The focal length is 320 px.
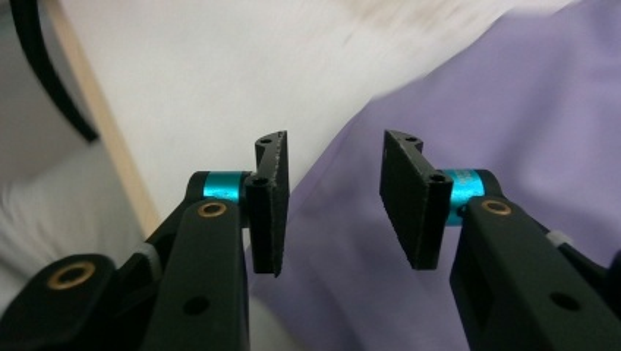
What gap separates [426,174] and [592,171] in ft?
0.302

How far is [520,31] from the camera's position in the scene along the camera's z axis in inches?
6.64

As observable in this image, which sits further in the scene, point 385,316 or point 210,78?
point 210,78

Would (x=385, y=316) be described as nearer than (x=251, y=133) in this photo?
Yes

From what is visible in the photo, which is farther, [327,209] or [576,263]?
[327,209]

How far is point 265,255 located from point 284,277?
0.105ft

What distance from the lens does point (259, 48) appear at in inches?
6.87

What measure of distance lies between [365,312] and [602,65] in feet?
0.541

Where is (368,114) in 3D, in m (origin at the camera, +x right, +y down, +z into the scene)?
(0.027, -0.028, 0.146)

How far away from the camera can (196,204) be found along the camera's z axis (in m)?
0.076

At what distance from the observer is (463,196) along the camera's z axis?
0.078 m

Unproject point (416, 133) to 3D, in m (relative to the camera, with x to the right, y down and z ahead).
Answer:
(0.046, -0.018, 0.138)

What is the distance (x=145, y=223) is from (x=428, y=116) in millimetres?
128

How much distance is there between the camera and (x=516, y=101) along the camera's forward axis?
14.4 centimetres

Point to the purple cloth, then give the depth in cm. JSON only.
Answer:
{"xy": [526, 110], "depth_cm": 14.1}

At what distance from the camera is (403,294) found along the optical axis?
0.105 metres

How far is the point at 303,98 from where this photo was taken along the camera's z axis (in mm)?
153

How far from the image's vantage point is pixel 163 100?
0.521 feet
